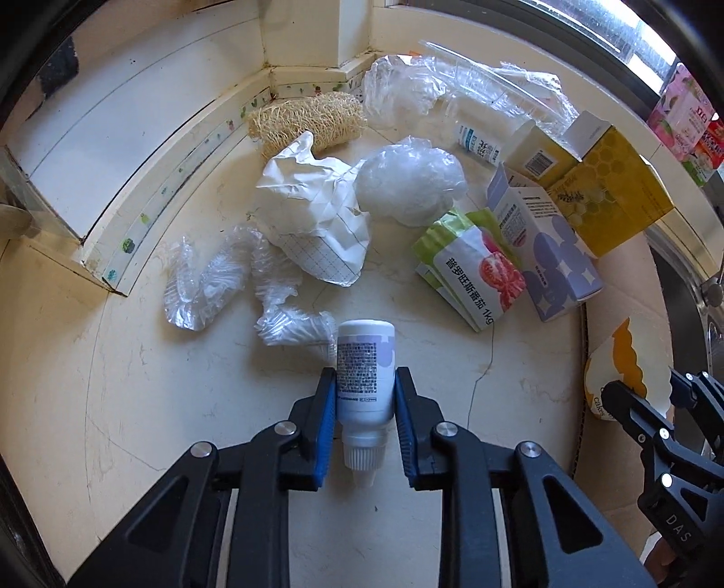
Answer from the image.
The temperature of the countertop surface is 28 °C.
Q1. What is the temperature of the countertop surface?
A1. 28 °C

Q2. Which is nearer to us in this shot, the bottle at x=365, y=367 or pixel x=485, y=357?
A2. The bottle at x=365, y=367

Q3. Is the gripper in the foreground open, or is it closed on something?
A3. The gripper is closed on an object held between its jaws.

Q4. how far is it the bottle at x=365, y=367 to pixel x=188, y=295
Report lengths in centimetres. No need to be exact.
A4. Around 13 centimeters

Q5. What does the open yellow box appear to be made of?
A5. Thin cardboard

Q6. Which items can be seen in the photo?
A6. A bottle, cartons, crumpled paper, plastic wrapping, a loofah-like roll and a green packet

